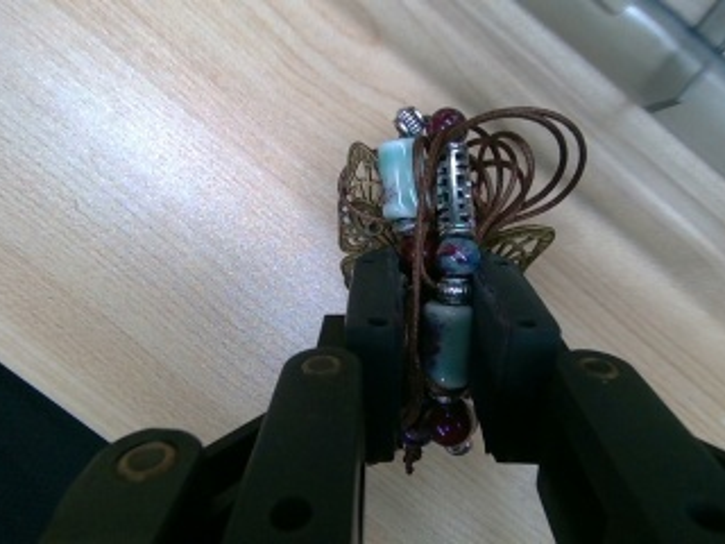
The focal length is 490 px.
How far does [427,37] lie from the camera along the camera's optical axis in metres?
0.120

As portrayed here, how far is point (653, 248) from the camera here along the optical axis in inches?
4.84

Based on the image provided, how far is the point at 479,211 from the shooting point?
0.343ft

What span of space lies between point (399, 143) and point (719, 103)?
8.4 cm

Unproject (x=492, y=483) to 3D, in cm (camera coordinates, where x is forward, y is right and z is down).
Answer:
(13.9, 3.7, 6.1)

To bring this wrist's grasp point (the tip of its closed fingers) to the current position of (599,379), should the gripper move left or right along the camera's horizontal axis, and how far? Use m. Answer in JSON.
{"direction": "right", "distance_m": 0.018}

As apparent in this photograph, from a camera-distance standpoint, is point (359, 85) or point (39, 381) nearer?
point (359, 85)

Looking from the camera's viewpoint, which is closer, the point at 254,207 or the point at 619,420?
the point at 619,420

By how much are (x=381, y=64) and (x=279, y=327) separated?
0.074 meters

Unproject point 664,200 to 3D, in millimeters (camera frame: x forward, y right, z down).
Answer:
(121, 77, -18)

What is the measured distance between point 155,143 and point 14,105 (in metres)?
0.039

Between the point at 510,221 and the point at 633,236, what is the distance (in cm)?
4.1

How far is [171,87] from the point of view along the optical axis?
0.129 m

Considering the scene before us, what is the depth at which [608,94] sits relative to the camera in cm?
11.8

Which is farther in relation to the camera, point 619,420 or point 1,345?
point 1,345

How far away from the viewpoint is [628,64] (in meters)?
0.116

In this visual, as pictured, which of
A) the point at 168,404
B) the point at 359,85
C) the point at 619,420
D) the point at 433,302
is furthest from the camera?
the point at 168,404

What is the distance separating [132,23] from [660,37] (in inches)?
5.14

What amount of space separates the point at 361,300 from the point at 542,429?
35 mm

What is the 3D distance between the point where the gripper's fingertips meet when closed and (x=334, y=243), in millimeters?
33

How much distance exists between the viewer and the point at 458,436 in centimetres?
9.6

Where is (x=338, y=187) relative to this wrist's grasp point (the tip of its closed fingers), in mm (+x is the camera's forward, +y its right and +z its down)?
(11, -21, -27)

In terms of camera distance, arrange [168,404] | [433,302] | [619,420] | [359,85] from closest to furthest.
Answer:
1. [619,420]
2. [433,302]
3. [359,85]
4. [168,404]

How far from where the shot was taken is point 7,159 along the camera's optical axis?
0.448ft

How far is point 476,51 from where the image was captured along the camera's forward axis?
0.119 m

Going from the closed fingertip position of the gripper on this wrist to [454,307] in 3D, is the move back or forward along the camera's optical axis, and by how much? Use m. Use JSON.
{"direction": "back", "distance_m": 0.019}

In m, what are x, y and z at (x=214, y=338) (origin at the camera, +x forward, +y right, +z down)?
(0.139, -0.041, 0.019)
